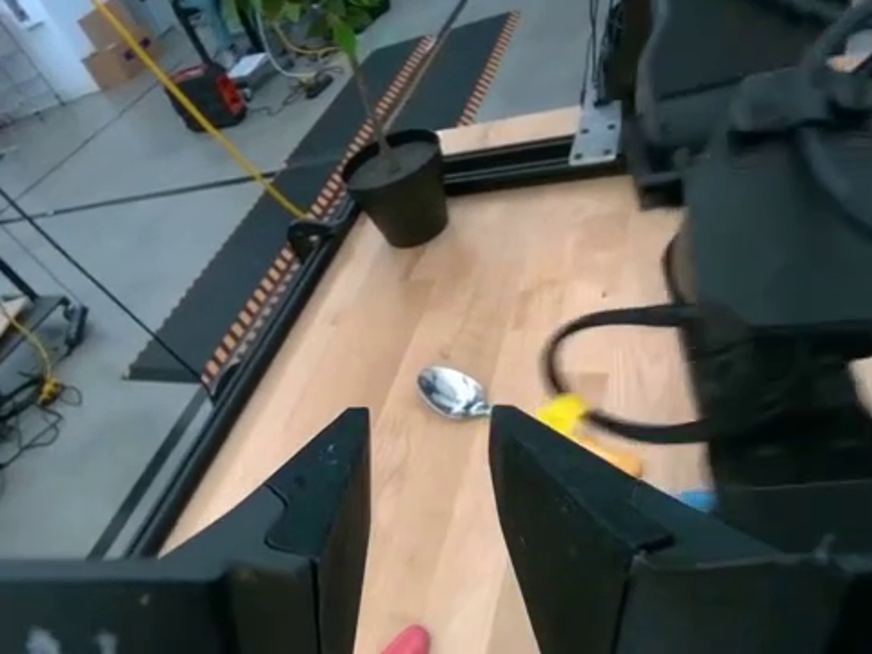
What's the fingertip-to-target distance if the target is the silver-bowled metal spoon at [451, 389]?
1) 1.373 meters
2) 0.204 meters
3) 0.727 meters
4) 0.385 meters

4) 0.385 meters

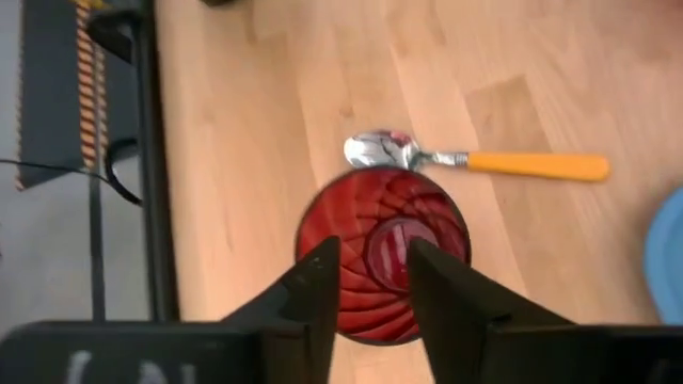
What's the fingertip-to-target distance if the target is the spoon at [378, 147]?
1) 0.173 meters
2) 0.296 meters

1) 0.173 meters

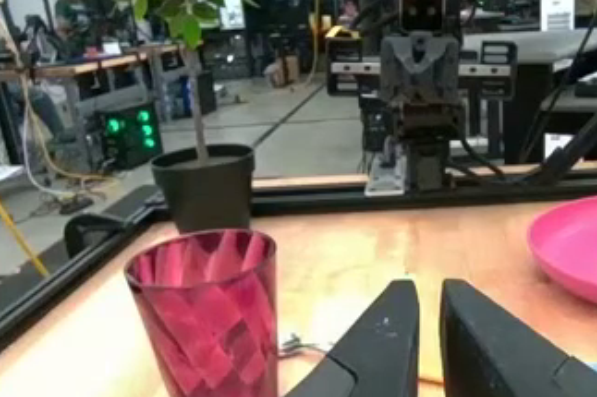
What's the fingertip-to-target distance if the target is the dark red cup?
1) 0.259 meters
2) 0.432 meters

1) 0.259 meters

